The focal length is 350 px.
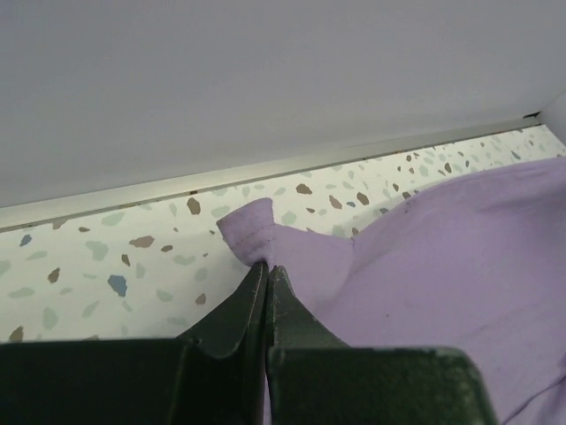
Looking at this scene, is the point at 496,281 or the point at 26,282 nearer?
the point at 26,282

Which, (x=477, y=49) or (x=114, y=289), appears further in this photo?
(x=477, y=49)

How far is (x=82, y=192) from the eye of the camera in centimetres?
33.4

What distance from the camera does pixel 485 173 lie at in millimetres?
470

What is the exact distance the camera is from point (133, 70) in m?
0.235

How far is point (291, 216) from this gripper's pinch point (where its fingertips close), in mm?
234

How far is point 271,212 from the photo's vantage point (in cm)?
15.6

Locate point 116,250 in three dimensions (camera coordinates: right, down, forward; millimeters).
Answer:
(-153, 31, 305)

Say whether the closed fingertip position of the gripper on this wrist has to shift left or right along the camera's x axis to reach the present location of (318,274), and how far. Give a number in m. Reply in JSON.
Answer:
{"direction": "right", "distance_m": 0.038}

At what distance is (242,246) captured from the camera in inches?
5.93

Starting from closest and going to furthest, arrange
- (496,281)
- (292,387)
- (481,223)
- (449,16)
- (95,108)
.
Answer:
1. (292,387)
2. (95,108)
3. (449,16)
4. (496,281)
5. (481,223)

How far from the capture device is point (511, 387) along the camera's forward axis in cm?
35.3

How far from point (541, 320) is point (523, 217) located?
14.6 centimetres

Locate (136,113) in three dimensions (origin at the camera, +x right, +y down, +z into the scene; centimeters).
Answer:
(-12.0, -8.0, 26.9)

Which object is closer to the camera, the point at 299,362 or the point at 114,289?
the point at 299,362

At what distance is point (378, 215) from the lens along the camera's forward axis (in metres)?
0.420

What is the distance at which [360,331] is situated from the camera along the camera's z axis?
0.331m

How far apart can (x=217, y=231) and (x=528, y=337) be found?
372mm

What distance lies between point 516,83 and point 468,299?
1.183 feet

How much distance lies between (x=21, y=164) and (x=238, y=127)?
18.1 centimetres

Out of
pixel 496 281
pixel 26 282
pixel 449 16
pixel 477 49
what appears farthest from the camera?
pixel 496 281

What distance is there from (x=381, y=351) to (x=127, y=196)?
36.6 centimetres

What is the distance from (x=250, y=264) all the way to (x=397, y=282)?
0.875 ft

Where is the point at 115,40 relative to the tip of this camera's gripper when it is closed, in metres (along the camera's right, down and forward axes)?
(-0.100, -0.133, 0.064)

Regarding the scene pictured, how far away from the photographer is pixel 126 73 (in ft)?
0.773

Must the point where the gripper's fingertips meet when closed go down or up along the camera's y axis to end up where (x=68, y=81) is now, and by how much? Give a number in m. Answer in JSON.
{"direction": "up", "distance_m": 0.112}

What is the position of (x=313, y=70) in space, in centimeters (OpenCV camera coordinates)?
(2.2, -13.0, 30.9)
